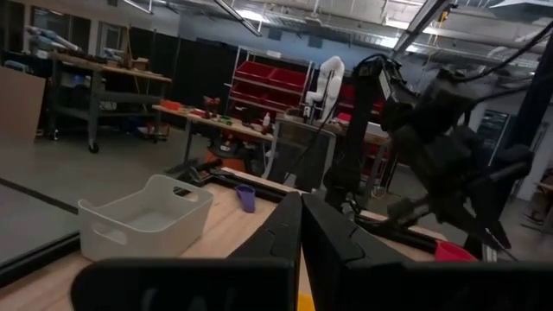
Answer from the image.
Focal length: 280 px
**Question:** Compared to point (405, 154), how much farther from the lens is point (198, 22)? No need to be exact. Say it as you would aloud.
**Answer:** four hundred twenty-one centimetres

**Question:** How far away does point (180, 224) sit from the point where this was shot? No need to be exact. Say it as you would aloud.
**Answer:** forty-two centimetres

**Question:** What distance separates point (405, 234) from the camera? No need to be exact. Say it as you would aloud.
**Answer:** seventy-eight centimetres

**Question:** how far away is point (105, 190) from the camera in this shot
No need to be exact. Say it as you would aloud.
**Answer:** two hundred fifty centimetres

